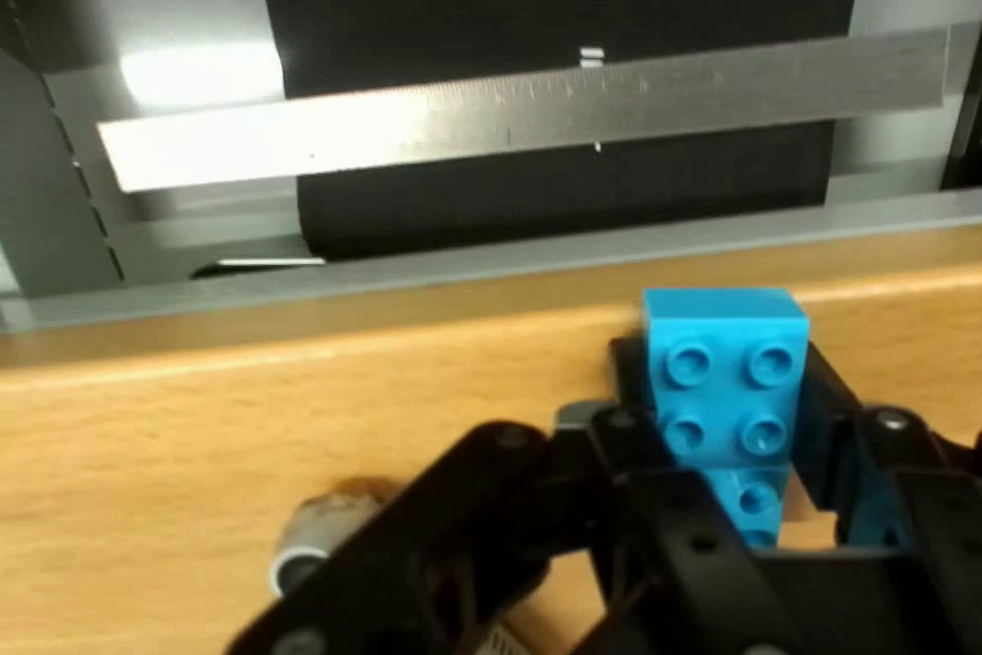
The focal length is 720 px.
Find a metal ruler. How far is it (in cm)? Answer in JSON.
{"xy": [844, 77], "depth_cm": 26.4}
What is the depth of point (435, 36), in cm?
26.6
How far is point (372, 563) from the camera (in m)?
0.09
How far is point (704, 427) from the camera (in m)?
0.16
